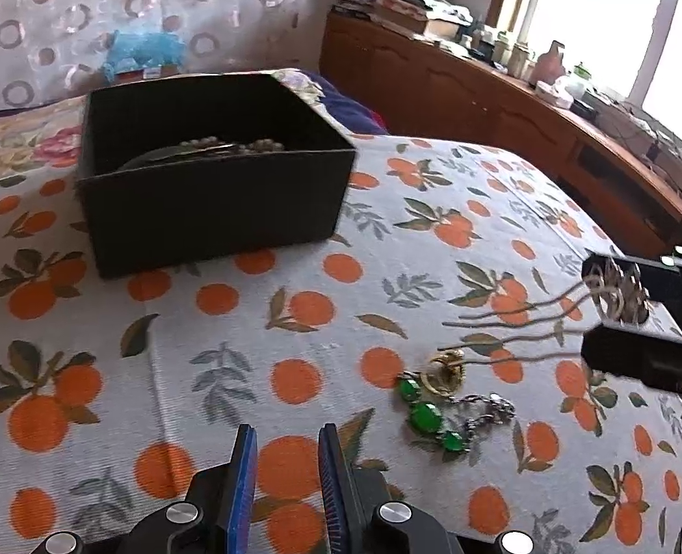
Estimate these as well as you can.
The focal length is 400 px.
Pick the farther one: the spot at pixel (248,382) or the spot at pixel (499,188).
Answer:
The spot at pixel (499,188) lies farther out.
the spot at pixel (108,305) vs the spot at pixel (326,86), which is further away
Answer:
The spot at pixel (326,86) sits farther back.
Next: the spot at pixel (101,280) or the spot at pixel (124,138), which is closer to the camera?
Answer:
The spot at pixel (101,280), by the look of it.
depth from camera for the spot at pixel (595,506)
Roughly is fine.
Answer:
Roughly 142 mm from the viewpoint.
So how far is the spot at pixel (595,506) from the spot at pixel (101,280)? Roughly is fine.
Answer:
It comes to 266 mm.
